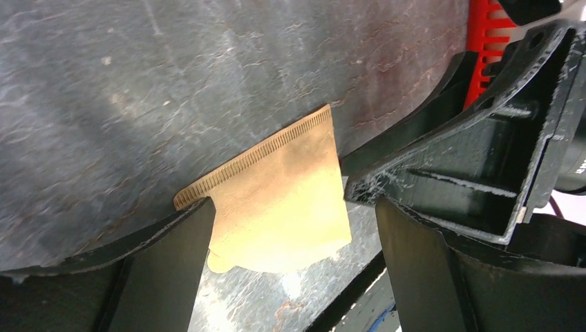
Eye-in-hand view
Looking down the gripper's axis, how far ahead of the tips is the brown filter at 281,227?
1.2cm
